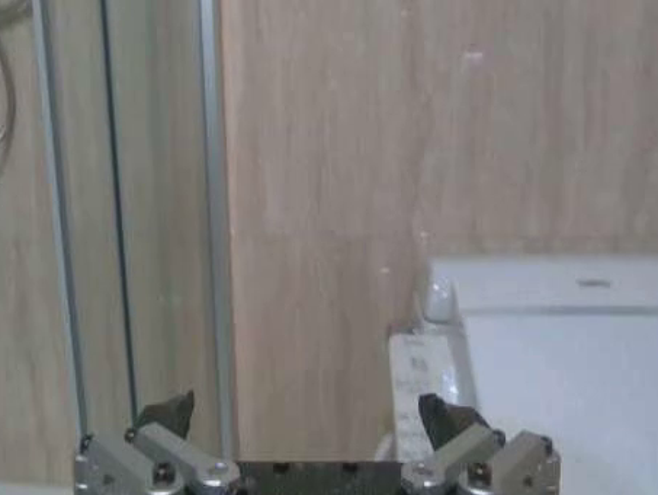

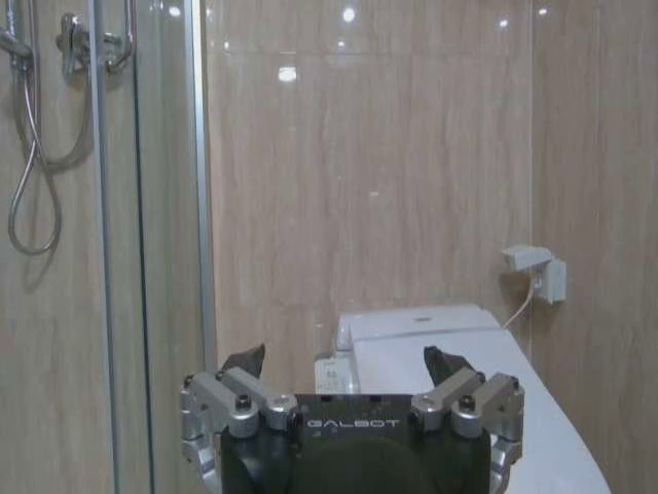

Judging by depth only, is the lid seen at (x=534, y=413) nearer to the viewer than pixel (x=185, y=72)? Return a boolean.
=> True
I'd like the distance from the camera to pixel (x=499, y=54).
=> Approx. 1148 mm.
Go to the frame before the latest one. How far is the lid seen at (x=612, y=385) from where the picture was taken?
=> Approx. 561 mm.
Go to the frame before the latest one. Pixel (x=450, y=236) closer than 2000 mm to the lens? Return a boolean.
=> True
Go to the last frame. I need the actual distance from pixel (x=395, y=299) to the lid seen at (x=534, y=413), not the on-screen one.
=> Approx. 516 mm.
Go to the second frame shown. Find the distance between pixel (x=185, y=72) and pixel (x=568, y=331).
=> Approx. 1283 mm.
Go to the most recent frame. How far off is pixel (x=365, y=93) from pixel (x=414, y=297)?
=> Approx. 529 mm.
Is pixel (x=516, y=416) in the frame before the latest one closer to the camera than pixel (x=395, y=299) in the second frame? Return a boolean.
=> True
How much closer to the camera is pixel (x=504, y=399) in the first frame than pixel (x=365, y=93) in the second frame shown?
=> 541 mm.
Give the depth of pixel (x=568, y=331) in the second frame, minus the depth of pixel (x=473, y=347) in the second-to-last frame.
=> 373 mm.
